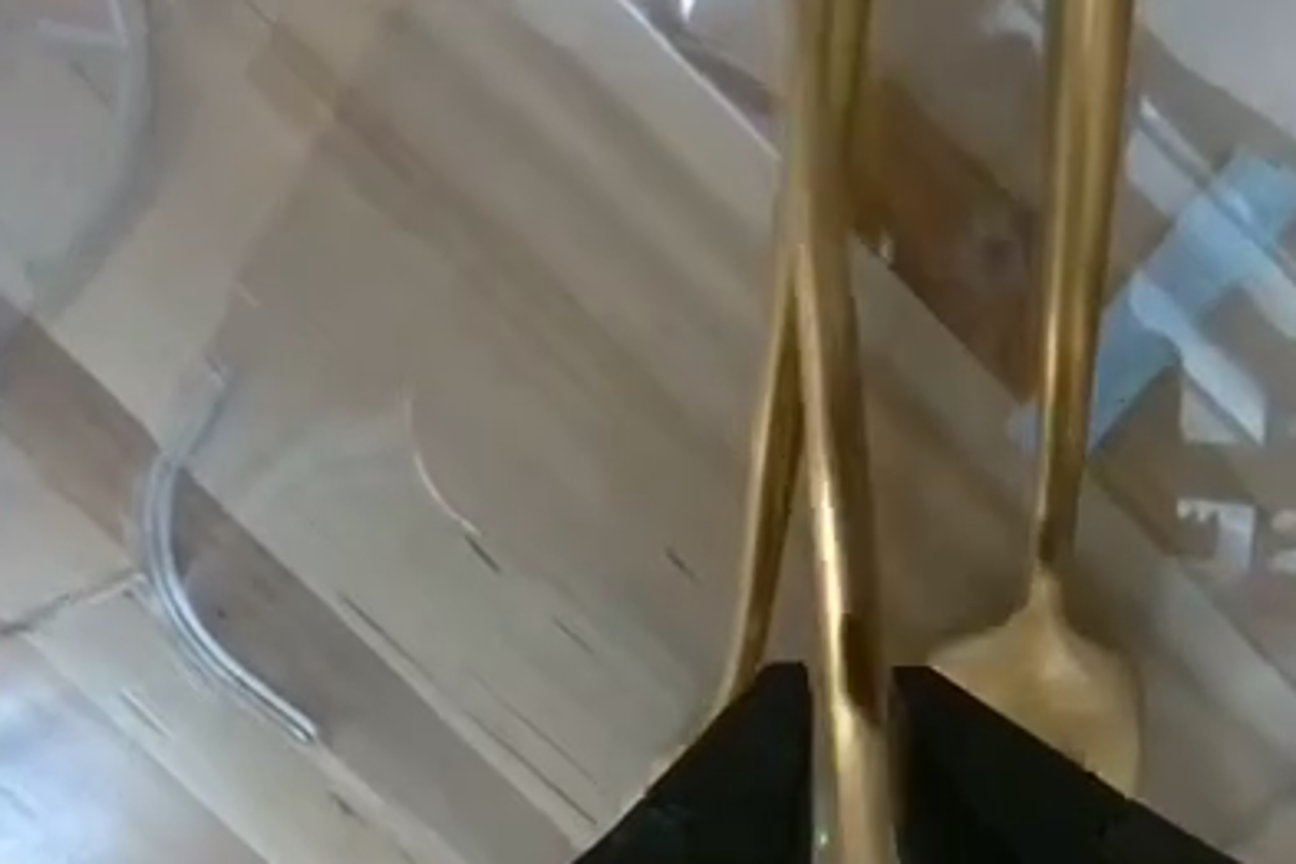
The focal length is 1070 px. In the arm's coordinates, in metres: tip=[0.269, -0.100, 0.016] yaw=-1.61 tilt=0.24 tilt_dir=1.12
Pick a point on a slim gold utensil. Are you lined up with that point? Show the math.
Slim gold utensil: pixel (1030, 667)
Where the gripper would land: (890, 626)
Error right in the picture ≈ 0.017 m
Error up in the picture ≈ -0.003 m
Picture right, in the arm's axes = (cos(yaw), sin(yaw)) = (cos(-1.61), sin(-1.61)) = (-0.039, -0.999)
Picture up, in the arm's axes = (-sin(yaw), cos(yaw)) = (0.999, -0.039)
Move = error right · picture right + error up · picture up = 0.017 · (-0.039, -0.999) + (-0.003) · (0.999, -0.039) = (-0.004, -0.017) m
Target = tip + move = (0.269, -0.100) + (-0.004, -0.017) = (0.265, -0.117) m
Length of the move = √((-0.004)² + (-0.017)²) = 0.017 m
Lined up (within 0.02 m)? 0.017 < 0.02, so yes
